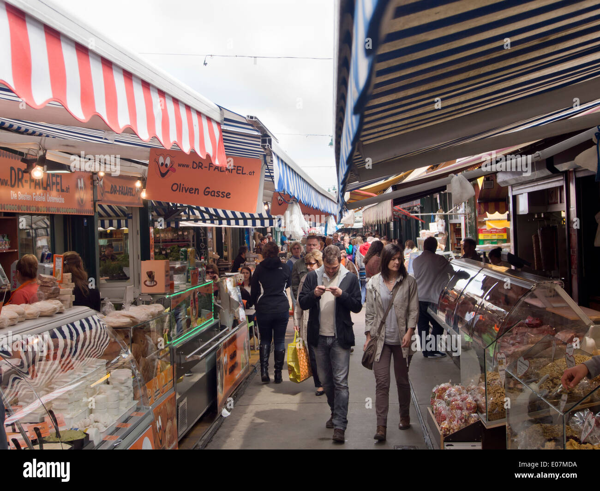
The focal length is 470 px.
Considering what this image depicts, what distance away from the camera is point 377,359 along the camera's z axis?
16.0 ft

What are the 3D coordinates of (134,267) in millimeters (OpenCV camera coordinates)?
(-3217, 431, 9148)

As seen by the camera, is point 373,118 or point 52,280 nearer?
point 373,118

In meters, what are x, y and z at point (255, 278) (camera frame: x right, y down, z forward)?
(-0.65, 0.48, 6.96)

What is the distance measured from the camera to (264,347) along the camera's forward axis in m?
7.04

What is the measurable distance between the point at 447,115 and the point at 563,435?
213 centimetres

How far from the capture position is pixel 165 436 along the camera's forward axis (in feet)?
13.0

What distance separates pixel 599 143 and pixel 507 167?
8.25 ft

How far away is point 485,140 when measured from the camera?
3.99 metres

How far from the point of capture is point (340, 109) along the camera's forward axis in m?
2.89

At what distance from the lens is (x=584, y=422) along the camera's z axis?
92.4 inches

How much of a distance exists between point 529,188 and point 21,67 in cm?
785

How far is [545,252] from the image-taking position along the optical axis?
750 cm

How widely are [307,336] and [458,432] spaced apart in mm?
1816

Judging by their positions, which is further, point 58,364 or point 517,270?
point 517,270

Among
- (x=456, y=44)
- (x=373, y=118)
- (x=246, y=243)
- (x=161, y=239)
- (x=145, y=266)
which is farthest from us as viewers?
(x=246, y=243)

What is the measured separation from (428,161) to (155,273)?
3371mm

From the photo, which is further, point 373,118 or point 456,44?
point 373,118

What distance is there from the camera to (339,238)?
126ft

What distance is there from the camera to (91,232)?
25.9 feet

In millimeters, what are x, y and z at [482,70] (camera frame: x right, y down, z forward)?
(993, -951, 2559)

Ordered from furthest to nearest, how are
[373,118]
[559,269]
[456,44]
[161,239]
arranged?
1. [161,239]
2. [559,269]
3. [373,118]
4. [456,44]

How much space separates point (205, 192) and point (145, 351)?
78.0 inches
